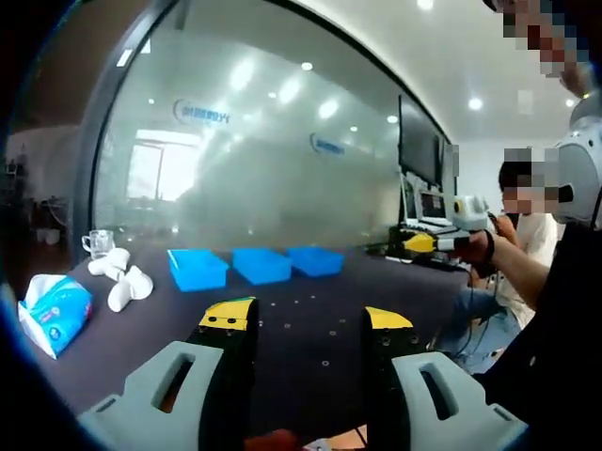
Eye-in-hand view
[INFO] additional distance the surface at (458, 127) beyond the surface at (438, 89): 65.8 centimeters
[INFO] farther from viewpoint the surface at (284, 350) vs the dark table seen at (310, 318): the dark table seen at (310, 318)
[INFO] the surface at (393, 378) depth estimate: 4.6 centimeters
[INFO] the dark table seen at (310, 318) to the surface at (284, 350) dist: 10.1 centimeters
[INFO] Euclidean distance the surface at (261, 199) to the surface at (458, 127): 322.4 centimeters
